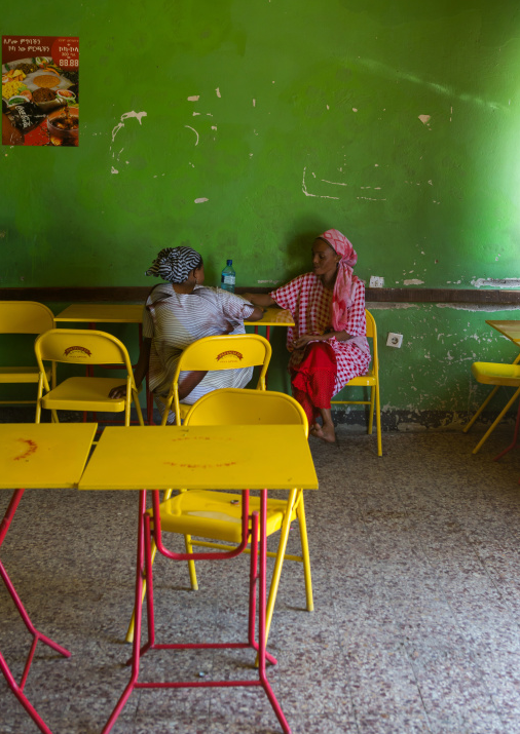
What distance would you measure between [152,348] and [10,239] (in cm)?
128

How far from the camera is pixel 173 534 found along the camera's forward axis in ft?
10.6

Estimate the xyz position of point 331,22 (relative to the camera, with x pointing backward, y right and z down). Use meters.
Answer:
(-4.28, 0.43, -2.08)

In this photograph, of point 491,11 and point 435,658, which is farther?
point 491,11

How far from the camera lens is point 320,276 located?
449 cm

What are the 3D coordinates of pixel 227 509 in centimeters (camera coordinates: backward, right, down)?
(-242, -11, 49)

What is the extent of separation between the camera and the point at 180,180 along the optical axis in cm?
441

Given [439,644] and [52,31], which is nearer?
[439,644]

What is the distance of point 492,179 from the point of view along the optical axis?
4528mm

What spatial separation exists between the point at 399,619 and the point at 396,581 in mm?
276

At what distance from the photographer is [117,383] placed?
394cm

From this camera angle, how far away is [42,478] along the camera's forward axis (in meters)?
1.88

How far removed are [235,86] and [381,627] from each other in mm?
3242

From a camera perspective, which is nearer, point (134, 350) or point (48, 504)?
point (48, 504)

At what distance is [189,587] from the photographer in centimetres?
276

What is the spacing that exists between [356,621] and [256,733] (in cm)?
66

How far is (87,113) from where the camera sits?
4314mm

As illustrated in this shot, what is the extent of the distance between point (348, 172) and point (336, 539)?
7.82 ft

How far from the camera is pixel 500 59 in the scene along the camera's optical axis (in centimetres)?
438

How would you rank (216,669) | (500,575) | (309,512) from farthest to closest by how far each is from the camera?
(309,512)
(500,575)
(216,669)

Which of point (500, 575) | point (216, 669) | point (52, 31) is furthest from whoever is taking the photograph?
point (52, 31)

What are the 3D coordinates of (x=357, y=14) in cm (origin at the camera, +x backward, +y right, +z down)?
(-427, 58, -212)

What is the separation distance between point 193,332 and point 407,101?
2.05 metres
